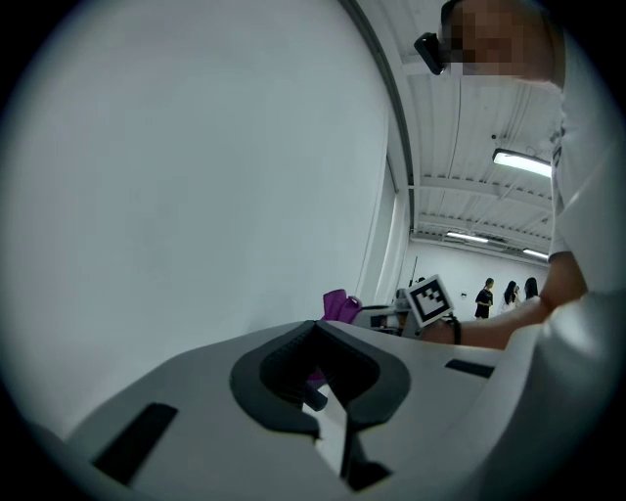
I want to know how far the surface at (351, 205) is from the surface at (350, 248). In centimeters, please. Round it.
17 cm.
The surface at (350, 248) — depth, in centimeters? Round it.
61 cm.
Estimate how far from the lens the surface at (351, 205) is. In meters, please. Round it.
0.56 m.
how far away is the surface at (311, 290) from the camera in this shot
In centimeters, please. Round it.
43 cm.
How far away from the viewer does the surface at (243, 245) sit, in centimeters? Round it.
24 cm.
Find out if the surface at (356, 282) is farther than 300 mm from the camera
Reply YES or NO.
YES.
